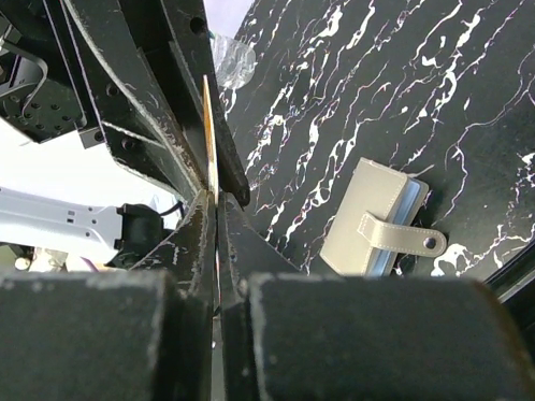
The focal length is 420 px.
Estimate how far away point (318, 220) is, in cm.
45.3
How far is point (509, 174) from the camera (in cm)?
30.0
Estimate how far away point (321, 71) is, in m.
0.513
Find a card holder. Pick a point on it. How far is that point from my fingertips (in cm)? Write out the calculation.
Where the fingertips would meet: pixel (218, 202), depth ≈ 14.9 cm
Card holder: pixel (371, 229), depth ≈ 34.3 cm
Forward = object depth - fingertip depth = 34.3 - 14.9 = 19.4 cm
Right of the fingertips ≈ 12.3 cm
Down from the fingertips ≈ 4.8 cm
Total distance = √(forward² + right² + down²) = √(19.4² + 12.3² + 4.8²) = 23.5 cm
